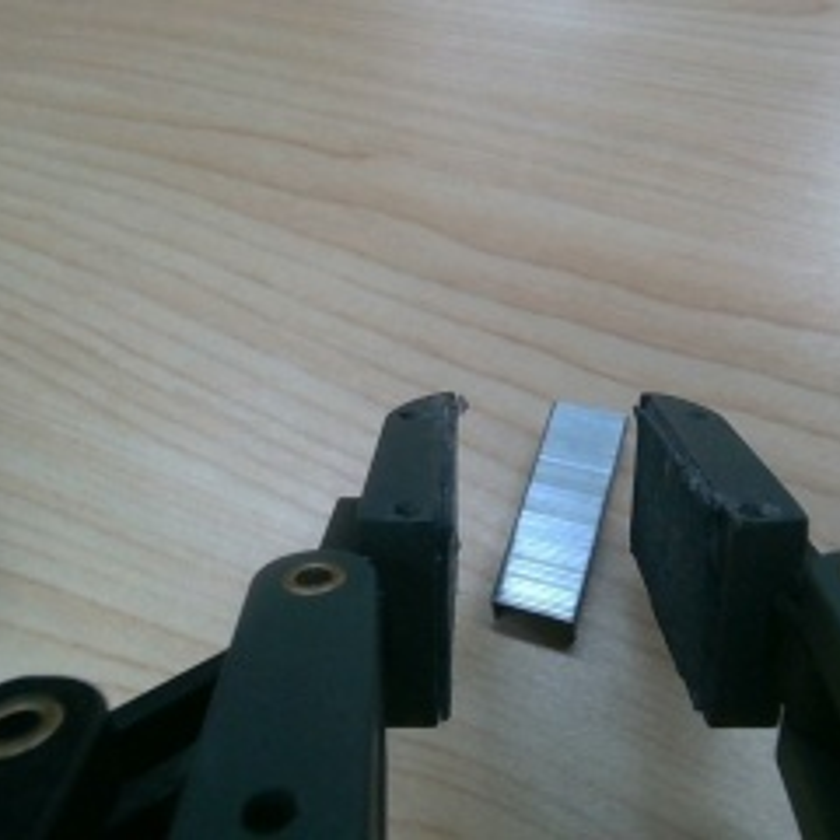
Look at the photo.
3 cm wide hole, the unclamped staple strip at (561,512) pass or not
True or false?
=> true
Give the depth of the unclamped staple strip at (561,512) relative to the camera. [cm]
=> 11.6
